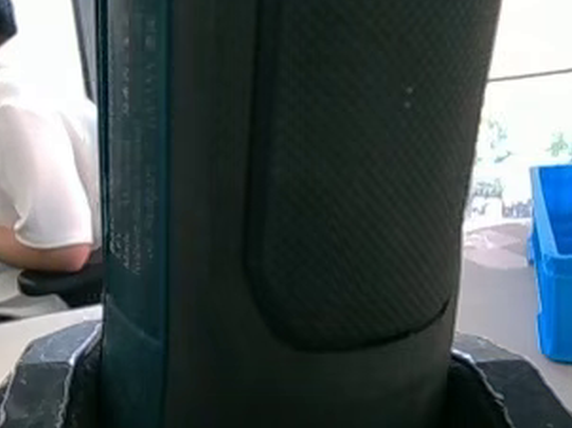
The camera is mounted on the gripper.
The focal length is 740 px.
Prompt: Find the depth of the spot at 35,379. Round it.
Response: That's 7 cm.

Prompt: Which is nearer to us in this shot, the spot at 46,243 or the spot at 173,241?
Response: The spot at 173,241.

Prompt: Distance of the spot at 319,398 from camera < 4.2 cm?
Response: No

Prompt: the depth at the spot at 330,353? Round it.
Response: Its depth is about 6 cm.

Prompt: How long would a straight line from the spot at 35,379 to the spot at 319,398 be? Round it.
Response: ~3 cm

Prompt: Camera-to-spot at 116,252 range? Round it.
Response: Close to 7 cm.

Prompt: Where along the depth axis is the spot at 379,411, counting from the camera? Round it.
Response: I'd estimate 7 cm.

